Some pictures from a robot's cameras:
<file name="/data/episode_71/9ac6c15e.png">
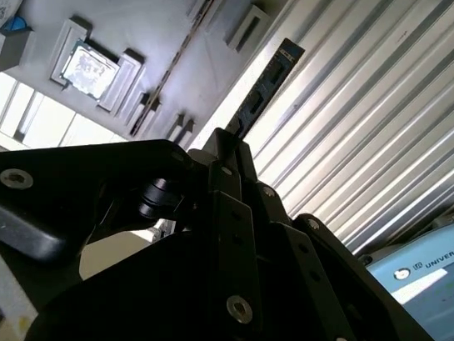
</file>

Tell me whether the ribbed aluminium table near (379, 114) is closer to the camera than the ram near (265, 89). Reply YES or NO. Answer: NO
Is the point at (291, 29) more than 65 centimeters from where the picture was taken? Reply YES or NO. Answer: NO
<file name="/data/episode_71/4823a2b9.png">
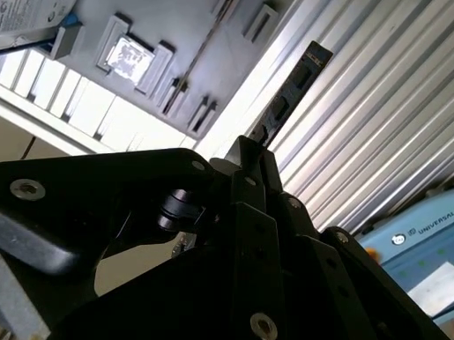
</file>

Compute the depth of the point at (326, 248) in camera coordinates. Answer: The image puts the point at (326, 248) at a depth of 9.7 centimeters.
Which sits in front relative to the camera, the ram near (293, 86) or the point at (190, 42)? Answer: Between the ram near (293, 86) and the point at (190, 42), the one that comes first in depth is the ram near (293, 86).
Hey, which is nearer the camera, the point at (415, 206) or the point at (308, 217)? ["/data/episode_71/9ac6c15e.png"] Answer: When the point at (415, 206) and the point at (308, 217) are compared by distance to the camera, the closer is the point at (308, 217).
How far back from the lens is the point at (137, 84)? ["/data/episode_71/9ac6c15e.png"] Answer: The point at (137, 84) lies at roughly 27.7 centimeters from the camera.
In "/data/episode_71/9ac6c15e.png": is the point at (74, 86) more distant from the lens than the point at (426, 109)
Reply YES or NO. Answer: NO
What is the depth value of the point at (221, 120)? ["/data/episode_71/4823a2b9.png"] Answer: From the look of it, the point at (221, 120) is 39.1 centimeters from the camera.
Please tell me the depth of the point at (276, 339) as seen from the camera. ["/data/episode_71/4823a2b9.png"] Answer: The depth of the point at (276, 339) is 6.1 centimeters.
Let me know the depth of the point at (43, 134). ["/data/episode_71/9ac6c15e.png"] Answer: The point at (43, 134) is at a depth of 30.4 centimeters.
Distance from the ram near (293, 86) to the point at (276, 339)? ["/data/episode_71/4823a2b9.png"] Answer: In the real scene, the point at (276, 339) and the ram near (293, 86) are separated by 11.1 centimeters, point to point.
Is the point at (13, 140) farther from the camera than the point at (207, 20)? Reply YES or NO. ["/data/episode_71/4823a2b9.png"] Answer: YES
